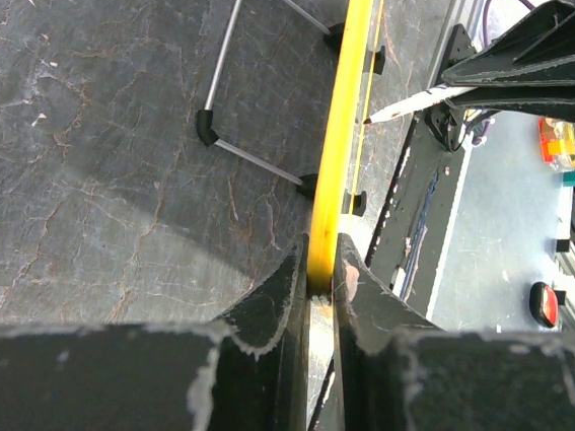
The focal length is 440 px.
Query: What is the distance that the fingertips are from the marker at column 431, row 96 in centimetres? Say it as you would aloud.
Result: Fifteen centimetres.
